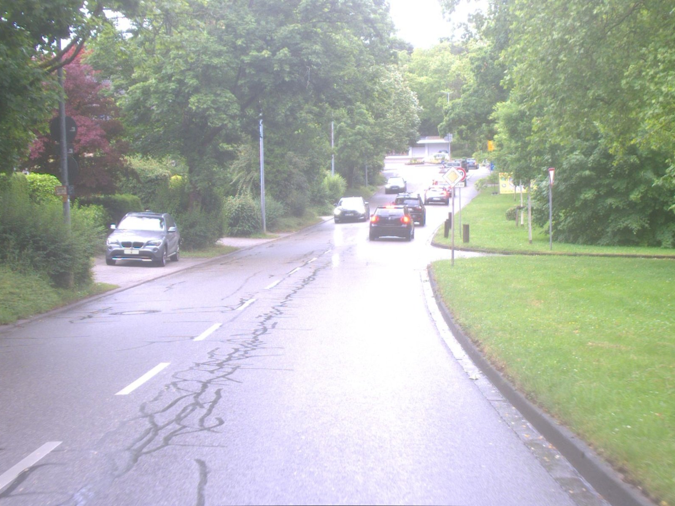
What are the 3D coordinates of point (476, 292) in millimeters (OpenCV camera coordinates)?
(2723, 763, 28213)

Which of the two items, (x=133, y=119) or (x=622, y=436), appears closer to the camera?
(x=622, y=436)

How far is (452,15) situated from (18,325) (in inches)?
892

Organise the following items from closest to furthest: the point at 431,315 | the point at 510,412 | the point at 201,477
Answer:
1. the point at 201,477
2. the point at 510,412
3. the point at 431,315

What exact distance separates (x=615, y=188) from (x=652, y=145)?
33.4ft

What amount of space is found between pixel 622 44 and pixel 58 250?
18.3 metres

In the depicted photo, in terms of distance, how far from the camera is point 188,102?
169 feet

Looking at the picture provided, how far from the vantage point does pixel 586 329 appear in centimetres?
1830

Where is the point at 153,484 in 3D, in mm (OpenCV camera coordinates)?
(-1109, 1390, 8722)

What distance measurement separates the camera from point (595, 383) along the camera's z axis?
1228 centimetres

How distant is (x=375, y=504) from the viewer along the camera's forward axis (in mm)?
8235

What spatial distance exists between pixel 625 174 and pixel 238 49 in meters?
17.1

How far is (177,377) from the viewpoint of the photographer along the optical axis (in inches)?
584

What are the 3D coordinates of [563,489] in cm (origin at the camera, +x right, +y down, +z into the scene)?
(138, 144, 885)

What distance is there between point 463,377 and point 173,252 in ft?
92.1

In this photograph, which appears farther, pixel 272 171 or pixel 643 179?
pixel 272 171

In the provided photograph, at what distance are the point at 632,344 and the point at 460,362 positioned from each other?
7.49ft

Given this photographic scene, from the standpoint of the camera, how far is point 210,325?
22.2 meters

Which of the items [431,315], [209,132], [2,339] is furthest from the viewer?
[209,132]

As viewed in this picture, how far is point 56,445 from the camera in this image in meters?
10.4

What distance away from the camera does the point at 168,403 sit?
41.4 ft

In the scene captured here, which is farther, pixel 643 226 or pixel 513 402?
pixel 643 226

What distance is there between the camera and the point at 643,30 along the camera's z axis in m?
38.3
